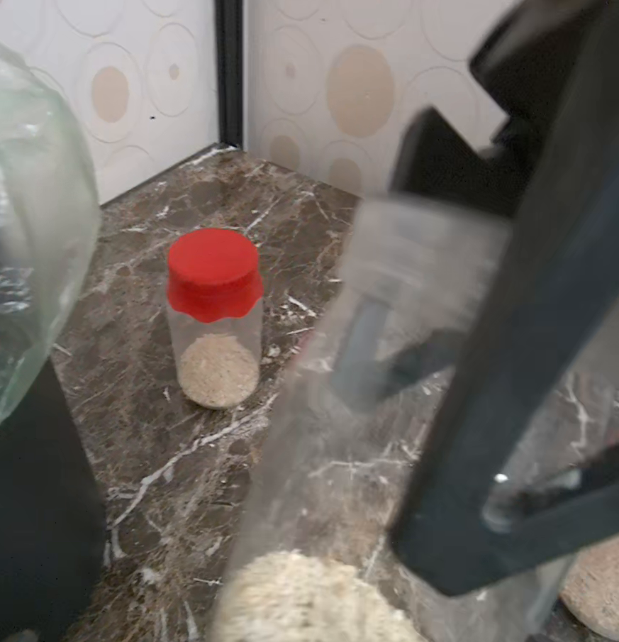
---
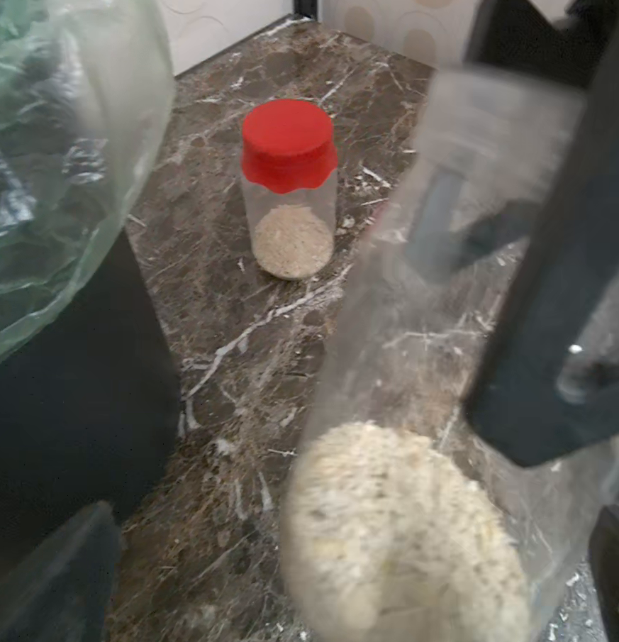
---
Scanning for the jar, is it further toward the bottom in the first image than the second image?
yes
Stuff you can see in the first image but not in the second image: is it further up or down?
up
